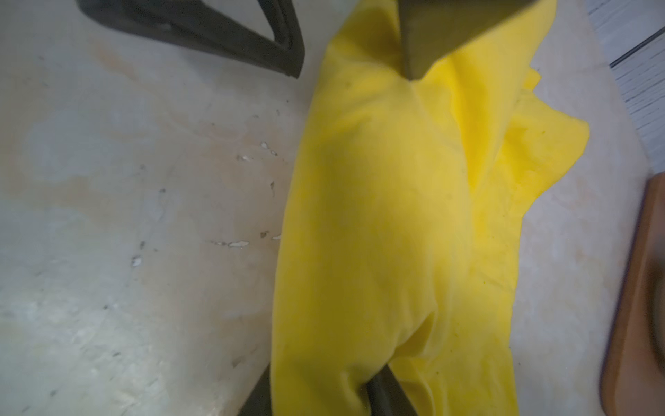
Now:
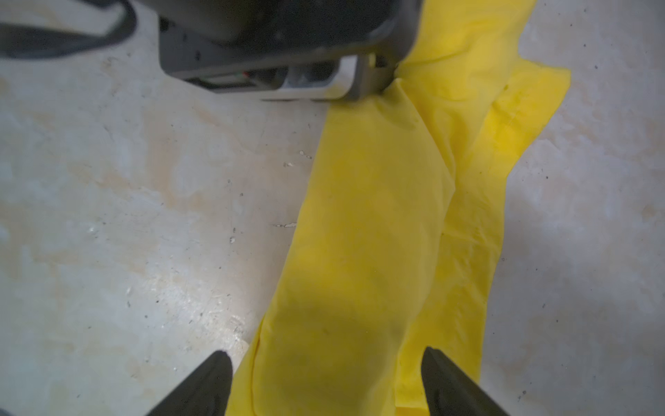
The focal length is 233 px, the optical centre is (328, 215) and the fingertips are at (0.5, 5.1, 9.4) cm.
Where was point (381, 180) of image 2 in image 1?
[412, 188]
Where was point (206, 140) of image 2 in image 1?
[109, 97]
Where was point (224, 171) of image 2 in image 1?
[136, 150]
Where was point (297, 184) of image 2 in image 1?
[254, 186]
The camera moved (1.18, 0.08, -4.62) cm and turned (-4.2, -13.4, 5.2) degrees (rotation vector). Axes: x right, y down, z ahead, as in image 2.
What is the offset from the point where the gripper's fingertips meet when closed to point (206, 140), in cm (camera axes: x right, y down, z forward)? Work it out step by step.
Same point in image 1: (109, 97)
Lens distortion: small
Without the rotation = (109, 97) rotated by (4.2, 13.4, -5.2) degrees = (181, 113)
Shift in y = 113 − 140 = -27 px
Pixels from centre = 113 − 215 = -102 px
Depth = (focal length × move down − pixels from centre × move ahead) ÷ shift = (233 × 0.08 − (-102) × (-4.62)) ÷ (-27) = (18.64 − 471.24) ÷ (-27) = -452.6 ÷ (-27) = 16.8 cm
Right of the camera ≈ -8.8 cm
Down from the camera ≈ -5.1 cm
From the fingertips = (right, down, depth) − fingertips = (-8.8, -5.1, 16.8) − (0.5, 5.1, 9.4) = (-9.3, -10.2, 7.4) cm
Between the fingers? no
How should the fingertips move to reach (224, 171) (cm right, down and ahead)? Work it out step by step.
Same point in image 1: (136, 150)
Lens distortion: small
Without the rotation = (136, 150) rotated by (4.2, 13.4, -5.2) degrees = (206, 155)
Shift in x = 206 − 224 = -18 px
Pixels from centre = 206 − 328 = -122 px
Depth = (focal length × move right − pixels from centre × move ahead) ÷ shift = (233 × 1.18 − (-122) × (-4.62)) ÷ (-18) = (274.94 − 563.64) ÷ (-18) = -288.7 ÷ (-18) = 16.0 cm
Right of the camera = (x − centre x) × depth ÷ focal length = (224 − 328) × 16.0 ÷ 233 = -7.1 cm
Down from the camera = (y − centre y) × depth ÷ focal length = (171 − 215) × 16.0 ÷ 233 = -3.0 cm
From the fingertips = (right, down, depth) − fingertips = (-7.1, -3.0, 16.0) − (0.5, 5.1, 9.4) = (-7.6, -8.1, 6.6) cm
Between the fingers? no
